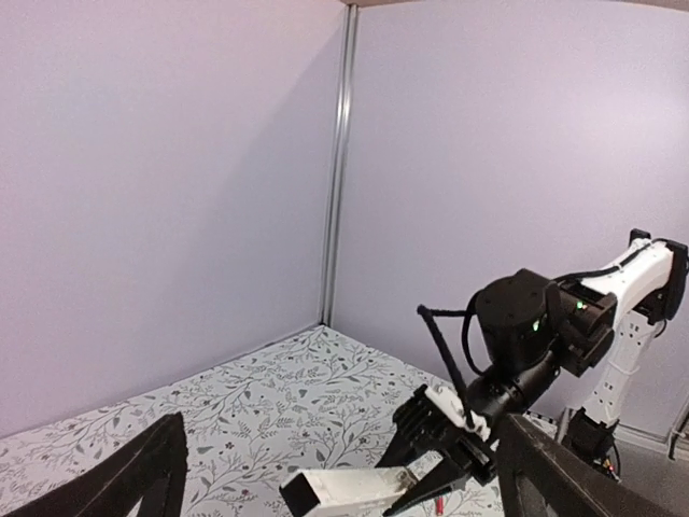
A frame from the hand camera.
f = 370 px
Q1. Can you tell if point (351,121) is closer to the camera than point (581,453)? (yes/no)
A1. no

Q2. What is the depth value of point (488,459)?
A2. ~241mm

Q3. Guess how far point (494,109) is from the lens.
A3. ~726mm

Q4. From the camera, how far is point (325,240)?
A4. ~1053mm

